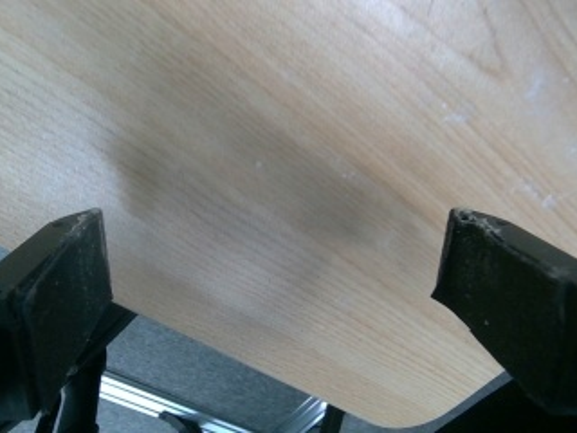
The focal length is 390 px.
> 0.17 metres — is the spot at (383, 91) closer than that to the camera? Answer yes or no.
yes
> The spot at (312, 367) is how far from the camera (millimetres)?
I'd estimate 148 millimetres.
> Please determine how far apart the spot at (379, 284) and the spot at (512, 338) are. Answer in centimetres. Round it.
6 centimetres or so.
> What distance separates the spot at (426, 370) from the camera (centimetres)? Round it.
Looks like 16 centimetres.
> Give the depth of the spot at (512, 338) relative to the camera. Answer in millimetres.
Depth: 77 millimetres.
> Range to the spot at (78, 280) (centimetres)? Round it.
The camera is 7 centimetres from the spot at (78, 280).
